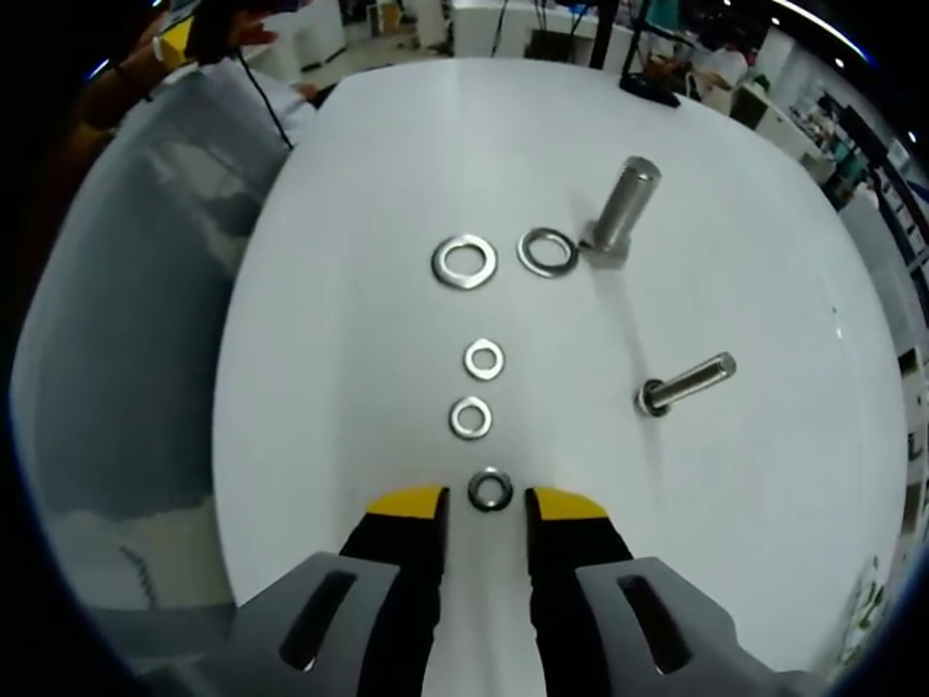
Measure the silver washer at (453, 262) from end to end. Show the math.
Real size ≈ 3.4 cm
Endpoints: (431, 262), (495, 262)
Size in the image = 495 - 431 = 64 px
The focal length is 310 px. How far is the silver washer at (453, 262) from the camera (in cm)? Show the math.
Depth = focal length * real size / size in the image = 310 * 3.4 / 64 = 16.5 cm
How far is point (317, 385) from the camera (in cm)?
13.7
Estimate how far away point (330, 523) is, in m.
0.11
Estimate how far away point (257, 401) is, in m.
0.13
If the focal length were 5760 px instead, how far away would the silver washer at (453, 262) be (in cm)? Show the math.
Depth = focal length * real size / size in the image = 5760 * 3.4 / 64 = 306.0 cm
